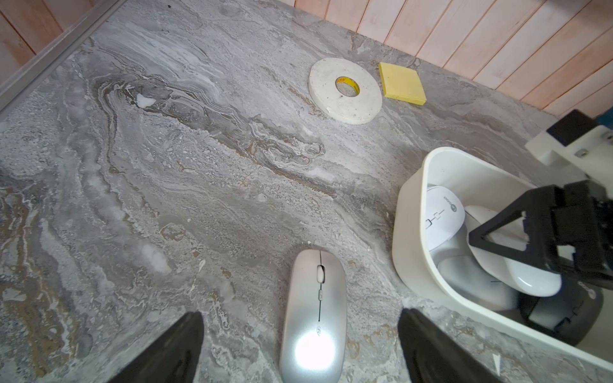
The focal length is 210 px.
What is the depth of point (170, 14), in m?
0.323
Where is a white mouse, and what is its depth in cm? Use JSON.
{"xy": [517, 271], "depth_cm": 20.7}
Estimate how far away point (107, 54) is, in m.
0.270
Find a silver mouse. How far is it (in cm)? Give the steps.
Pixel: (315, 315)
Endpoints: (285, 314), (346, 321)
Apparent size = sqrt((346 - 285)^2 + (321 - 314)^2) = 61 px
Actual size: about 5.3 cm
Depth = focal length * actual size / apparent size = 210 * 5.3 / 61 = 18.2 cm
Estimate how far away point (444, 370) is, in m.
0.065
